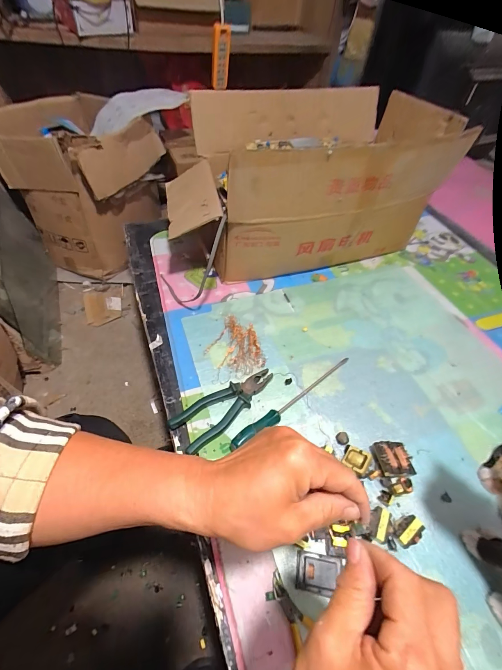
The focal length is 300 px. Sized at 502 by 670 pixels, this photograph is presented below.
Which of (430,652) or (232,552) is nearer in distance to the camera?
(430,652)

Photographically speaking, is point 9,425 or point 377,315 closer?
point 9,425

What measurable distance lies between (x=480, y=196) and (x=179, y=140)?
1488mm

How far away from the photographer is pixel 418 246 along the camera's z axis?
0.875m

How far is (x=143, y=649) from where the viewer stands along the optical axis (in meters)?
0.532

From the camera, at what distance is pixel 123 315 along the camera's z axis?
3.382ft

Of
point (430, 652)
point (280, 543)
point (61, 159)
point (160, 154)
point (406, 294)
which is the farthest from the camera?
point (160, 154)

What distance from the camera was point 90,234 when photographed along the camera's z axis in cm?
99.0

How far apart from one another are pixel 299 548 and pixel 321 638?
0.262 metres

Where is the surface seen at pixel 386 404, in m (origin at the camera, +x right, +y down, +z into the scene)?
(0.245, 0.127, 0.542)

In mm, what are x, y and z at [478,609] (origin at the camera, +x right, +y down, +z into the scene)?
(279, 336, 366)

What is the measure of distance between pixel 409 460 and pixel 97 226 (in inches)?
41.74

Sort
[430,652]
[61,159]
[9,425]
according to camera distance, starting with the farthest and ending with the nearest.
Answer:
1. [61,159]
2. [9,425]
3. [430,652]

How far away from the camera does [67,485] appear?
0.218 m

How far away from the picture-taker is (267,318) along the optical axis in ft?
2.188

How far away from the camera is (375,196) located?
620 mm

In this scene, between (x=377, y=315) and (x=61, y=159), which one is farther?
(x=61, y=159)

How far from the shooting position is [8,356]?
70.3cm

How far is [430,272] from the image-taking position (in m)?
0.809

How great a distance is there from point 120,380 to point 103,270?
0.458m

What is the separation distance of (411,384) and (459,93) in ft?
4.130

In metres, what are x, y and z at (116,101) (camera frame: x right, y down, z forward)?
(-0.469, -0.811, 1.039)

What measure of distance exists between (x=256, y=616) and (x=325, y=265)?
690 millimetres
